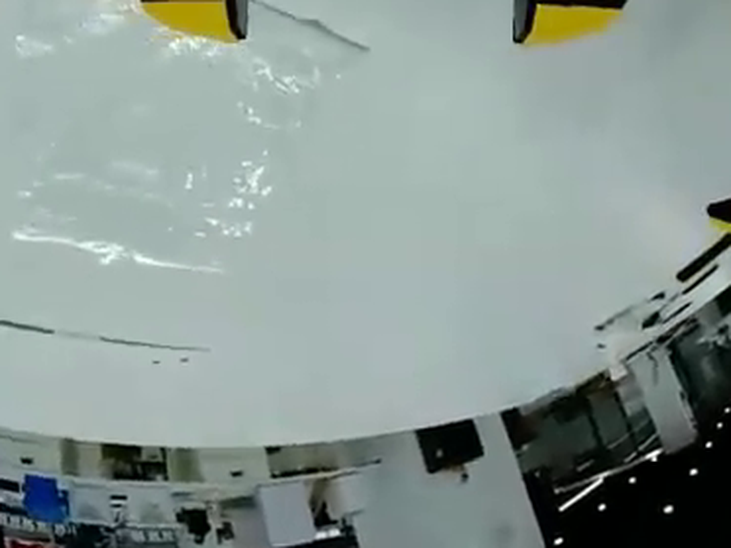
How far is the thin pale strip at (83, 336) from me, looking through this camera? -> about 0.358 meters
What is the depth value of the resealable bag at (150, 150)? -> about 0.203 meters
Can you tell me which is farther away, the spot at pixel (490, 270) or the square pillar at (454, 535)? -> the square pillar at (454, 535)
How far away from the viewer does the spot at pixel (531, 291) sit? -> about 0.506 meters
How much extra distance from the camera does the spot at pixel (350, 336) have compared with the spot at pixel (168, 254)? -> about 0.202 meters
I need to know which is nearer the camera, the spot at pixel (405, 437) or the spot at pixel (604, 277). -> the spot at pixel (604, 277)
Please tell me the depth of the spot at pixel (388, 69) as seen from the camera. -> about 0.196 meters
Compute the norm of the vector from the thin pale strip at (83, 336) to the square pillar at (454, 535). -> about 2.606 meters
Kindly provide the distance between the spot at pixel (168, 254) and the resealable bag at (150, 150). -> about 0.100 meters
